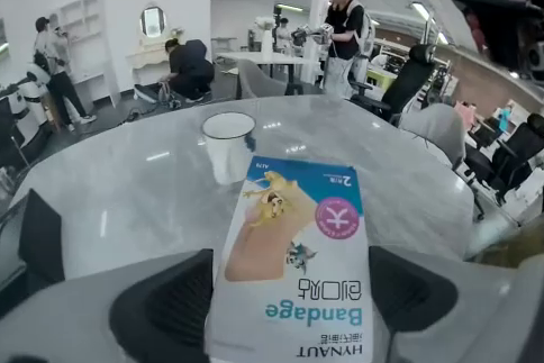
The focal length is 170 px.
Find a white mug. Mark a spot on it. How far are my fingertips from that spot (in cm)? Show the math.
Where the fingertips would meet: at (304, 245), depth ≈ 11.0 cm
White mug: at (228, 130), depth ≈ 26.5 cm
Ahead = object depth - fingertip depth = 26.5 - 11.0 = 15.5 cm
Right of the fingertips ≈ -11.4 cm
Down from the fingertips ≈ -11.4 cm
Straight-line distance = sqrt(ahead^2 + right^2 + down^2) = sqrt(15.5^2 + (-11.4)^2 + (-11.4)^2) = 22.4 cm
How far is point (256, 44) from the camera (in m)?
5.132
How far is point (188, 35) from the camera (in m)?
2.354
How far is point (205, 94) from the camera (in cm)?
242.7
